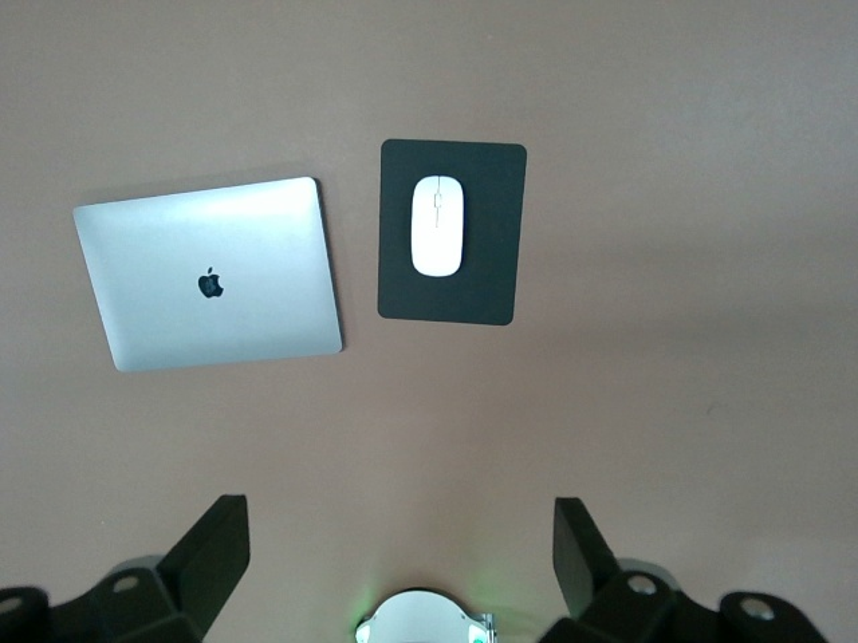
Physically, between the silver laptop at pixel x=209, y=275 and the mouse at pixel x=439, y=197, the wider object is the silver laptop.
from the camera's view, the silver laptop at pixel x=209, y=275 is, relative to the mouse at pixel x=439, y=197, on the left.
